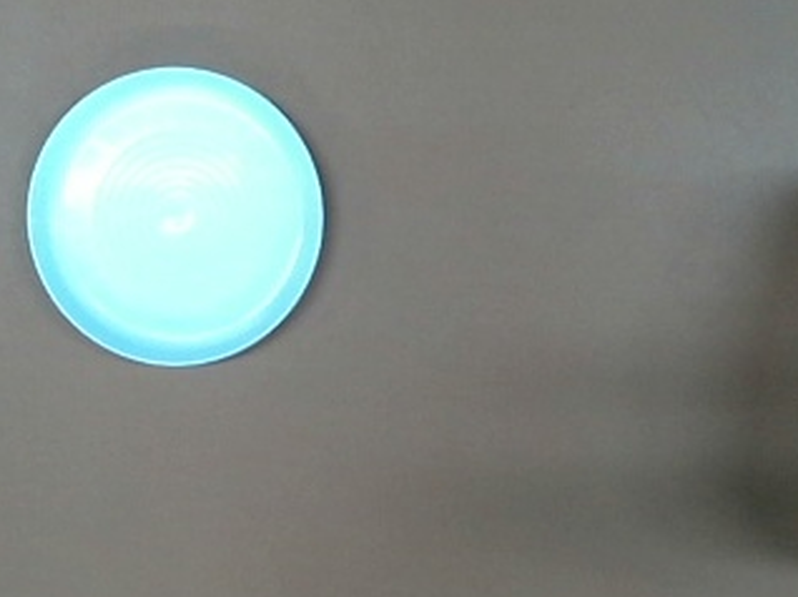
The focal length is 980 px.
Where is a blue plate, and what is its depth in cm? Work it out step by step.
Pixel: (179, 219)
Opposite edges: (26, 216), (324, 216)
Span in the image = 324 − 26 = 298 px
Actual span ≈ 18.8 cm
Depth = focal length × actual span / span in the image = 980 × 18.8 / 298 = 61.8 cm
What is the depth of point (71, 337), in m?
0.63
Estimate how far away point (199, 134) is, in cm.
61.2
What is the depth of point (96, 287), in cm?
62.4
